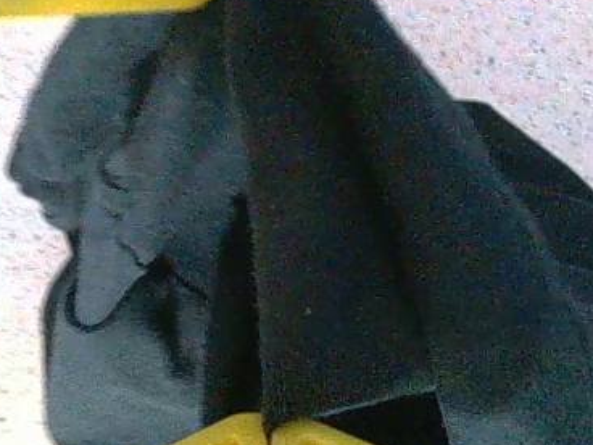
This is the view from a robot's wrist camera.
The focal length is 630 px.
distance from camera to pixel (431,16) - 380 millimeters.
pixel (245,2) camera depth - 85 millimeters.
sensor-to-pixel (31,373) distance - 301 millimeters.
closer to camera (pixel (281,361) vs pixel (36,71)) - Pixel (281,361).
